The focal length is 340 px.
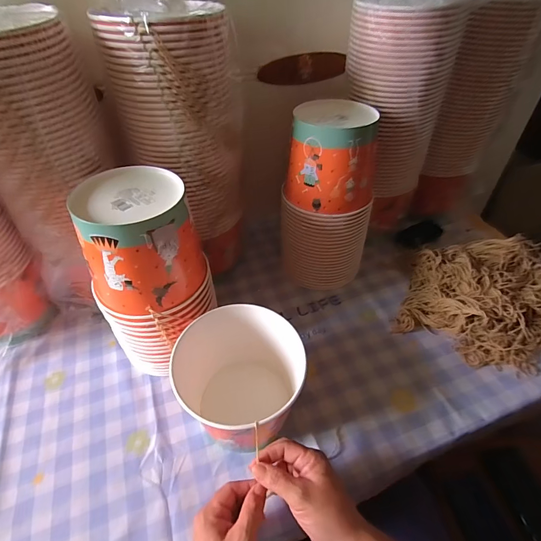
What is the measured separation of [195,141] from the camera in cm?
47.1

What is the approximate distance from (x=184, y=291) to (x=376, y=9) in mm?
478

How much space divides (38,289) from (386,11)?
0.694 meters

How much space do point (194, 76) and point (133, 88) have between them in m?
0.077

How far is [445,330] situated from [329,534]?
0.389 metres

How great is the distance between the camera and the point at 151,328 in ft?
1.485

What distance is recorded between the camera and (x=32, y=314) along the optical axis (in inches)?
22.78

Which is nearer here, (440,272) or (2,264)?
(2,264)

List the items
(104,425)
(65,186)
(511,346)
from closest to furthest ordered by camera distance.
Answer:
1. (65,186)
2. (104,425)
3. (511,346)

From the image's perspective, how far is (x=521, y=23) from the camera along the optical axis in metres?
0.528

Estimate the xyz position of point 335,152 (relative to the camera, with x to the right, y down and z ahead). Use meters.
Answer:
(0.094, -0.172, 0.492)

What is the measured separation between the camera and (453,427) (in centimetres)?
48.2

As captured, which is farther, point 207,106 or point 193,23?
point 207,106

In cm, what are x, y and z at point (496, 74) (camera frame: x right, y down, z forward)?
(39.4, -34.2, 58.9)

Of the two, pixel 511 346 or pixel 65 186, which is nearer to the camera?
pixel 65 186

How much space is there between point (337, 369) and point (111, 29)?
0.548 meters

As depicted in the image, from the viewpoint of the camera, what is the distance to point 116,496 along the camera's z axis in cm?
42.6

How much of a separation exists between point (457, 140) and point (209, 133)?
1.703 feet

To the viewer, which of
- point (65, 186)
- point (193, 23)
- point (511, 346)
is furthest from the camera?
point (511, 346)

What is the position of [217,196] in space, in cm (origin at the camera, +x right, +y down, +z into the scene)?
(-8.5, -12.0, 54.5)

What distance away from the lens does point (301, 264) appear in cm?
64.6

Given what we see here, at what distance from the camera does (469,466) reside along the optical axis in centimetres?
68.3

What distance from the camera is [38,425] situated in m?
0.492
